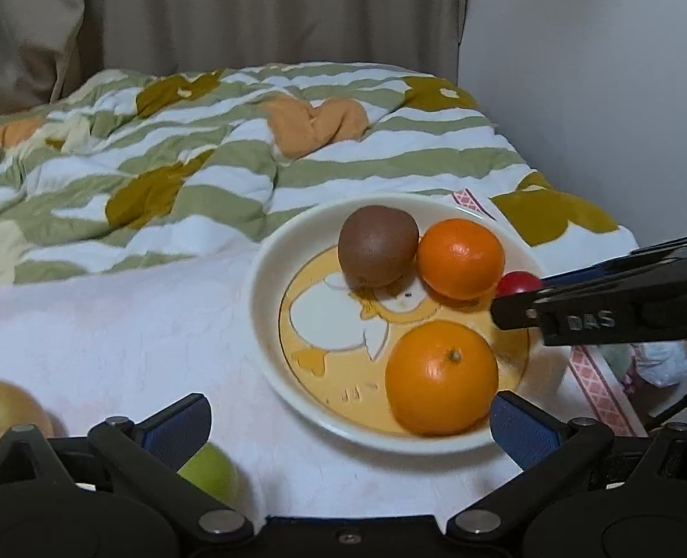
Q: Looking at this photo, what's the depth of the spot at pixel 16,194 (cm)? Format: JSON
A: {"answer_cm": 68.0}
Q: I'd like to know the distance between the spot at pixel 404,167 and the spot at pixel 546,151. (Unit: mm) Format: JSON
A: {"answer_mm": 423}
